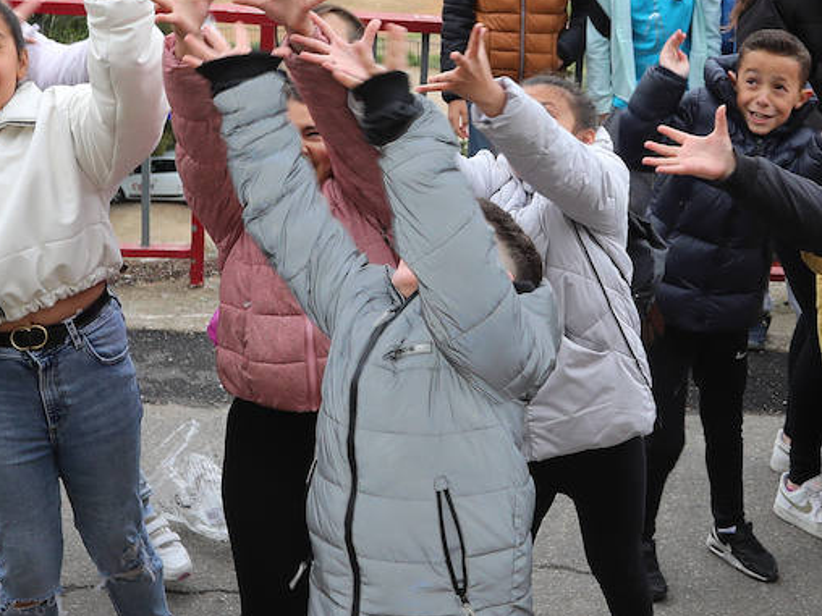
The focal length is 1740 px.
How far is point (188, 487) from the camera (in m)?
5.633
